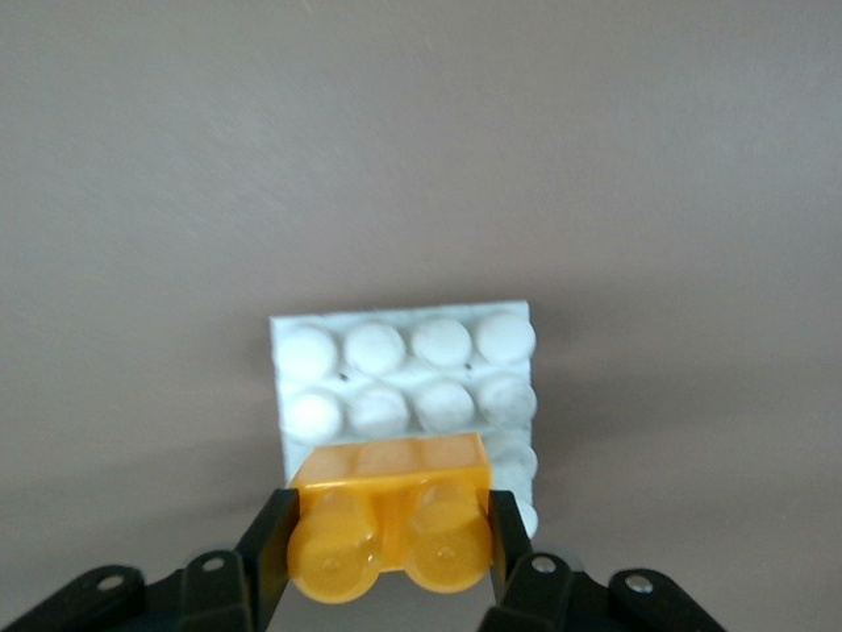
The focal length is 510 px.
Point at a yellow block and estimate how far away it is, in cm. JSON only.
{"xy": [392, 503], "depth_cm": 15.6}
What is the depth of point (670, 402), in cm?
28.9
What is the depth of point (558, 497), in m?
0.288
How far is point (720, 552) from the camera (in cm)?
31.0
